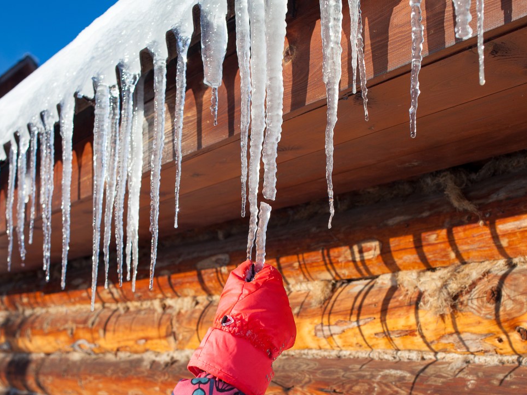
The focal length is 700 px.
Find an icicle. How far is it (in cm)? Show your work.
Position in the image: (156, 164)
Opposite edges: (150, 288), (161, 59)
Span in the image = √((161 − 150)² + (288 − 59)²) = 229 px
Actual span ≈ 46.3 cm
Distance = focal length × actual span / span in the image = 700 × 46.3 / 229 = 141.5 cm
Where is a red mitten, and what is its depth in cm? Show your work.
Position in the image: (248, 332)
Opposite edges: (229, 383), (269, 266)
Span in the image = √((269 − 229)² + (383 − 266)²) = 124 px
Actual span ≈ 20.1 cm
Distance = focal length × actual span / span in the image = 700 × 20.1 / 124 = 113.5 cm
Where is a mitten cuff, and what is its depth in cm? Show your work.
Position in the image: (233, 362)
Opposite edges: (200, 345), (270, 381)
Span in the image = √((270 − 200)² + (381 − 345)²) = 79 px
Actual span ≈ 12.7 cm
Distance = focal length × actual span / span in the image = 700 × 12.7 / 79 = 112.5 cm
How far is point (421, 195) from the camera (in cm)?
154.4
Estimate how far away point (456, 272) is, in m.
1.427
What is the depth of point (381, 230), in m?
1.584
